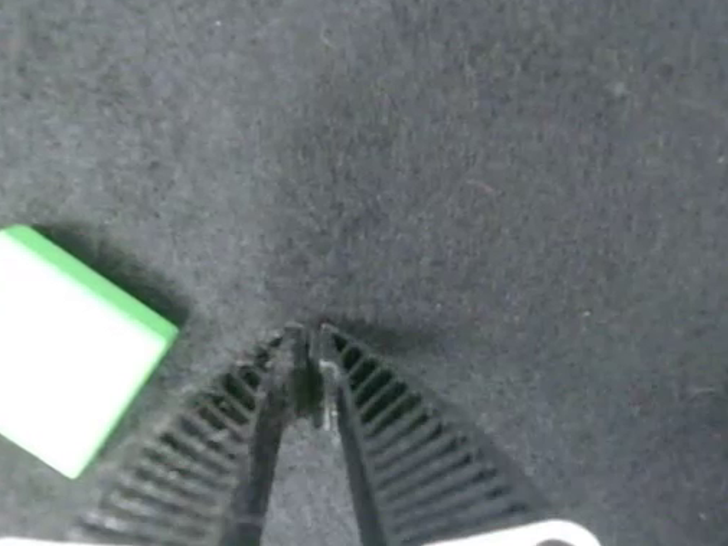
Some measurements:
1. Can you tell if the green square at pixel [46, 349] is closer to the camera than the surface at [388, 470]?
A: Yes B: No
B
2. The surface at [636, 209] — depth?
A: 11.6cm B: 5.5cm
A
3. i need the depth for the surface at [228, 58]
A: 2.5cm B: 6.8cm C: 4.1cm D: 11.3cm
D
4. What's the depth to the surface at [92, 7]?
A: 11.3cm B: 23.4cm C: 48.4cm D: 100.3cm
A
